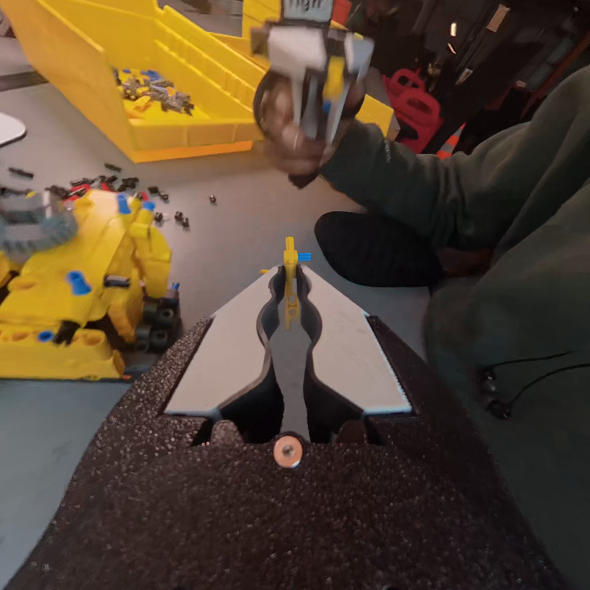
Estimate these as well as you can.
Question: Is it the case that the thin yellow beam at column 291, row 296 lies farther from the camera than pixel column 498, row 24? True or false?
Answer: false

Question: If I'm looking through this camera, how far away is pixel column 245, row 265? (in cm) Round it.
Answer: 25 centimeters

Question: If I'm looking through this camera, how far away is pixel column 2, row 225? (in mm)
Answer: 86 millimeters

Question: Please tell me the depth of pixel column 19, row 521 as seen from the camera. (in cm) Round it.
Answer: 11 centimeters

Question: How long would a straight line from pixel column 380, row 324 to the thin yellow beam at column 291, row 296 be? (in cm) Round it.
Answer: 7 centimeters

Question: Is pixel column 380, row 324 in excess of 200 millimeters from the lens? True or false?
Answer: false

